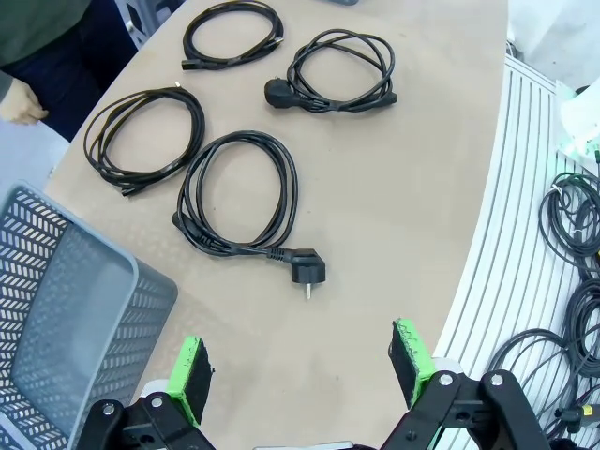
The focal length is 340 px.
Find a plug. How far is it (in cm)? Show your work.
Position in the image: (307, 264)
Edge pixels: (291, 273), (315, 250)
Span in pixels = sqrt((315 - 291)^2 + (273 - 250)^2) = 33 px
Actual span ≈ 3.5 cm
Depth = focal length * actual span / span in pixels = 340 * 3.5 / 33 = 36.1 cm
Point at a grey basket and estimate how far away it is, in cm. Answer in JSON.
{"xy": [86, 308], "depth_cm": 37.4}
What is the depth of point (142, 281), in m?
0.275
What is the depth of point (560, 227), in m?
0.534
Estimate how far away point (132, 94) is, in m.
0.462
